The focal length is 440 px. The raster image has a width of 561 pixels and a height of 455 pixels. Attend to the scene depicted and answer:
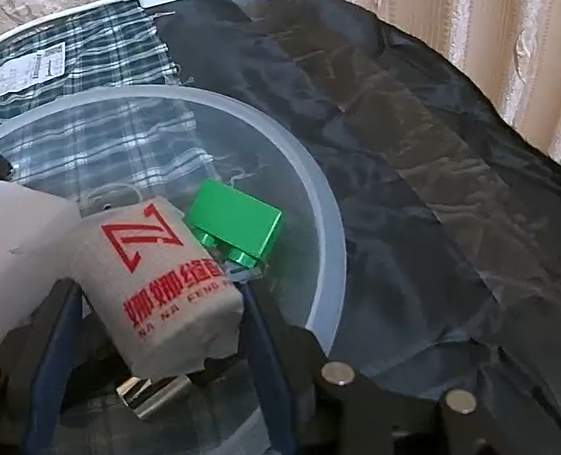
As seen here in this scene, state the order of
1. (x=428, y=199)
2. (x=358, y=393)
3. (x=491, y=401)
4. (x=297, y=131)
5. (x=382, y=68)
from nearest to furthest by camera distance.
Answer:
1. (x=358, y=393)
2. (x=491, y=401)
3. (x=428, y=199)
4. (x=297, y=131)
5. (x=382, y=68)

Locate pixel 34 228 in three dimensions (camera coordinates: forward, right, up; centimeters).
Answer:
(15.4, -9.7, -0.2)

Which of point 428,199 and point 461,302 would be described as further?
point 428,199

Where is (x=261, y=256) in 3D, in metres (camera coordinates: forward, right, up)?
(0.160, -0.007, -0.011)

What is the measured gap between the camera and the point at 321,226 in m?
0.159

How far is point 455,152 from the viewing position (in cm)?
22.1

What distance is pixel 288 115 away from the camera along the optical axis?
0.828 ft

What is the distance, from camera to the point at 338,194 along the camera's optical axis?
210 mm

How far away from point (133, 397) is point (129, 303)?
2.03 inches

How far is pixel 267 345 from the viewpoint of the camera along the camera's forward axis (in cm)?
9.5

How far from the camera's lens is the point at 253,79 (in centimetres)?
28.1

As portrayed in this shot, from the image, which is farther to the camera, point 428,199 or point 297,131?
point 297,131

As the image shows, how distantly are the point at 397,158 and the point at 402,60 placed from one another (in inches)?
3.94

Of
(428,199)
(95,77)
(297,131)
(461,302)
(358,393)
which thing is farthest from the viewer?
(95,77)

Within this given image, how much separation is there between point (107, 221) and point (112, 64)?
0.265m

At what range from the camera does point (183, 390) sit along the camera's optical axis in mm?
142

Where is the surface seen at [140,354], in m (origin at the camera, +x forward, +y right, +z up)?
(0.100, -0.033, -0.032)

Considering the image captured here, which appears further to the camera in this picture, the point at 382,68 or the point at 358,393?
the point at 382,68

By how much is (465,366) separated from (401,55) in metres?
0.216

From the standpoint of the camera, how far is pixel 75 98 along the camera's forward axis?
22.1 centimetres

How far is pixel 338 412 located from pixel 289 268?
94mm

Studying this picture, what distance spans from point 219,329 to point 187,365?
1.4 centimetres

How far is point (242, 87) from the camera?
27.7 cm
